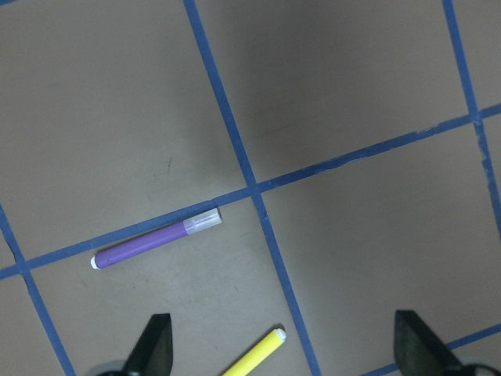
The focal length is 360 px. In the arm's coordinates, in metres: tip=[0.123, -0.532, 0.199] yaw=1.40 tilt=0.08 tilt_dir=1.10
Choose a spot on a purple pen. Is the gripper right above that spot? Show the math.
Purple pen: pixel (164, 235)
Going straight down, the gripper lands at: (249, 221)
Error right in the image ≈ -0.081 m
Error up in the image ≈ -0.010 m
Image right, in the arm's axes = (cos(yaw), sin(yaw)) = (cos(1.40), sin(1.40)) = (0.170, 0.985)
Image up, in the arm's axes = (-sin(yaw), cos(yaw)) = (-0.985, 0.170)
Move = error right * image right + error up * image up = -0.081 * (0.170, 0.985) + (-0.010) * (-0.985, 0.170) = (-0.004, -0.081) m
New position = tip + move = (0.123, -0.532) + (-0.004, -0.081) = (0.119, -0.613) m
Distance to move = sqrt((-0.004)^2 + (-0.081)^2) = 0.081 m
Lined up (within 0.02 m)? 0.081 >= 0.02, so no
